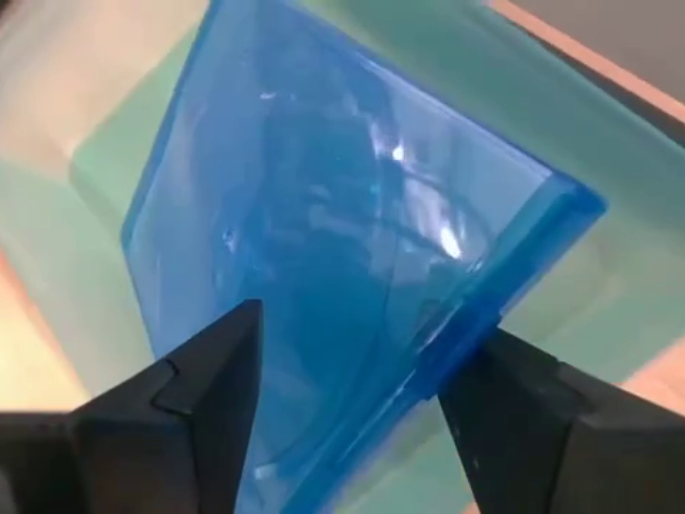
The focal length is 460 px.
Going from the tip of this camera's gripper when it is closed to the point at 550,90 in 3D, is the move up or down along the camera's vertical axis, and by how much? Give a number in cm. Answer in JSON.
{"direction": "up", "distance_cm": 8.5}

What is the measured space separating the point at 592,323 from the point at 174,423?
17.6 cm

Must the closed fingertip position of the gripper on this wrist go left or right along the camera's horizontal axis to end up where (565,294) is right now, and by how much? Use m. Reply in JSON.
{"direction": "right", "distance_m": 0.087}

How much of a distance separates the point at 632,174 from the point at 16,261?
0.300 metres

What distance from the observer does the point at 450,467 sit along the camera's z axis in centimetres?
18.7

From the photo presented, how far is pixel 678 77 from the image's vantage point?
0.192 metres

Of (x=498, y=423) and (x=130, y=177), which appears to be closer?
(x=498, y=423)

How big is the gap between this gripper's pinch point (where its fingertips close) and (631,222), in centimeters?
13.9

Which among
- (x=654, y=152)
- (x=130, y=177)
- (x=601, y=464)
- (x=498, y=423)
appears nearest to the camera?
(x=601, y=464)

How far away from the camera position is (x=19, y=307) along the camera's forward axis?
236 mm

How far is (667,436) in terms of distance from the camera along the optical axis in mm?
50

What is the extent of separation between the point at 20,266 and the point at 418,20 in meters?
0.241

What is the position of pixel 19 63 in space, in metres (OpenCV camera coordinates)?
(-0.196, -0.118, 0.260)

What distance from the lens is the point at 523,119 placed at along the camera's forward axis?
7.60 inches

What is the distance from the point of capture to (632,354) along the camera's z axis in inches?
7.20

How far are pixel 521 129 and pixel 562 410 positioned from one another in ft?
0.504

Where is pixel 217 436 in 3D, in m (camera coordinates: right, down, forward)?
(-0.021, 0.029, 0.074)

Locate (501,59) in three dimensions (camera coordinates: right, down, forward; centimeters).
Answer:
(6.5, -8.1, 19.5)

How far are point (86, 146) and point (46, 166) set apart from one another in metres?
0.029

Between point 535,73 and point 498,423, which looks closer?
point 498,423

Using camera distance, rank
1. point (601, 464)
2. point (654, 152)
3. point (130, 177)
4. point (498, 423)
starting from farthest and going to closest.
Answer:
1. point (130, 177)
2. point (654, 152)
3. point (498, 423)
4. point (601, 464)

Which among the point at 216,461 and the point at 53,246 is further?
the point at 53,246

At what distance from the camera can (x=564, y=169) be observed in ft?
0.617

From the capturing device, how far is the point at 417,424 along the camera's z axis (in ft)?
0.629

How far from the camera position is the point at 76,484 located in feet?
0.113

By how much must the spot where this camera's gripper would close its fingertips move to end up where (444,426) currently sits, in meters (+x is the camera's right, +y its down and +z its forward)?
(0.041, 0.050, 0.080)

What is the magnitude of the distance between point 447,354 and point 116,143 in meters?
0.217
